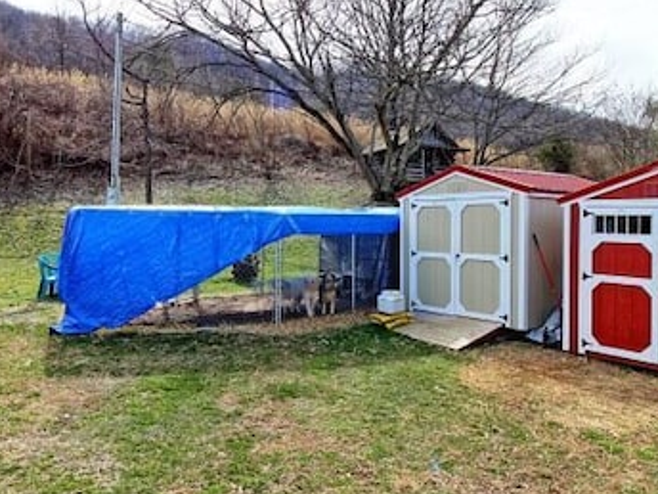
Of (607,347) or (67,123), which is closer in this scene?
(607,347)

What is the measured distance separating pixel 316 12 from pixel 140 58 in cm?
455

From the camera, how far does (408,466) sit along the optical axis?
405cm

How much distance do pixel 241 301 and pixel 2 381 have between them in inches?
174

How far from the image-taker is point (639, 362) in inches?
266

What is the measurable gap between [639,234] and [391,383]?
10.1 ft

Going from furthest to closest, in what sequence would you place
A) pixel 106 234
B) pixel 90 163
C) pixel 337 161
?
pixel 337 161 > pixel 90 163 > pixel 106 234

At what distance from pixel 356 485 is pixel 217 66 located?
516 inches

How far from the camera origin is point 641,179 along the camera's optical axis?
664 cm

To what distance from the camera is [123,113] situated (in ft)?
70.5

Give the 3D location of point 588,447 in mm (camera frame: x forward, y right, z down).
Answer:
(4484, 1790, 1383)

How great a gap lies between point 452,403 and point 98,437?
2.82 m

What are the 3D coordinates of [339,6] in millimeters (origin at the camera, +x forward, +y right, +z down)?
(14772, 228, -5535)

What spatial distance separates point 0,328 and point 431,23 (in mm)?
11490

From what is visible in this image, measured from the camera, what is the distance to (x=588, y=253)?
7.19 m

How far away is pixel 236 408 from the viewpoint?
5.07 m

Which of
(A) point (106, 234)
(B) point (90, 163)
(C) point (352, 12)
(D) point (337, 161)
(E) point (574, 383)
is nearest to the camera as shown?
(E) point (574, 383)

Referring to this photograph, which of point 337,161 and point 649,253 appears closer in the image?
point 649,253

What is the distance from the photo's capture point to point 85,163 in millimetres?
19679

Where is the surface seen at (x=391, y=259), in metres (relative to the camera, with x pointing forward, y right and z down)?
(9.96, 0.95, 0.19)

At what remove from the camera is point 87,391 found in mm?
5423

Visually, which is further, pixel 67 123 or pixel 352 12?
pixel 67 123

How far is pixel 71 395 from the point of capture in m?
5.30
